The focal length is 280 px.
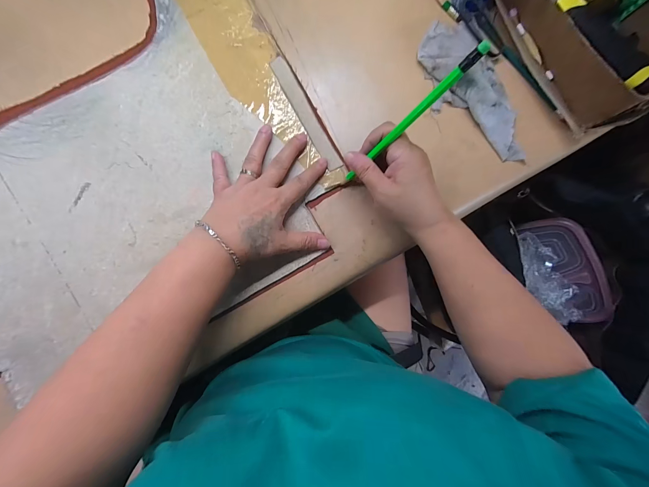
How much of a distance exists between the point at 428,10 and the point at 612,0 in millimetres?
177

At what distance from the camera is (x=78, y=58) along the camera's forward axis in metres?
0.288

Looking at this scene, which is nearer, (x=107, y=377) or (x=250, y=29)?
(x=107, y=377)

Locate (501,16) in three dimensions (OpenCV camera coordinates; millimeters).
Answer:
(207, -265, 322)

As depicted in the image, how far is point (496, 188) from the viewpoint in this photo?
0.321 m

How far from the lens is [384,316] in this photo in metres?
0.409

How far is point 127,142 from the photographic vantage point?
0.285 metres

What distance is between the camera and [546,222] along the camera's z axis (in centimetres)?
43.6

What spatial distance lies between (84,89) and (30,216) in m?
0.140

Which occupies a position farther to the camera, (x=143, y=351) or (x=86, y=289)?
(x=86, y=289)

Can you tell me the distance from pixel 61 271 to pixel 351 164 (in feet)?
1.016

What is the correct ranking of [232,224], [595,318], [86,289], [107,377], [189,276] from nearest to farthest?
1. [107,377]
2. [189,276]
3. [232,224]
4. [86,289]
5. [595,318]

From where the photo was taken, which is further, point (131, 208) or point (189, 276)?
point (131, 208)

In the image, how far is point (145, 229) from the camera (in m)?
0.287

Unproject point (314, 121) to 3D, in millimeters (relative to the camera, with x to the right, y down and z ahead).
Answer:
(-11, -133, 301)

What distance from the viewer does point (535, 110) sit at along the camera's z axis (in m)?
0.320

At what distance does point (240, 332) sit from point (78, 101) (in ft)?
0.953

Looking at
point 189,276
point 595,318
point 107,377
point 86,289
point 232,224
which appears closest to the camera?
point 107,377

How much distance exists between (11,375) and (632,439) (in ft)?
1.658

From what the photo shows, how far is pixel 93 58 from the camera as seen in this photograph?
28.9 cm

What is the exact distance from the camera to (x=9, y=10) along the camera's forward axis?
11.13 inches

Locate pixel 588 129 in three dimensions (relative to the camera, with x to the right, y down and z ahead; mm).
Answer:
(306, -132, 319)

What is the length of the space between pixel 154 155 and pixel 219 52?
130mm
